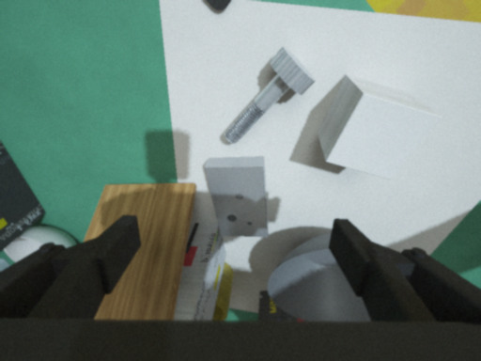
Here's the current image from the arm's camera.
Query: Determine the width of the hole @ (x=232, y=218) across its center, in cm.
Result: 1 centimetre
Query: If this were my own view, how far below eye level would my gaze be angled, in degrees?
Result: 53°
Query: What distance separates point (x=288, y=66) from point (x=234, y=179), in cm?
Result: 10 centimetres
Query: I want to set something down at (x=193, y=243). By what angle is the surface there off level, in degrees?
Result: 90°
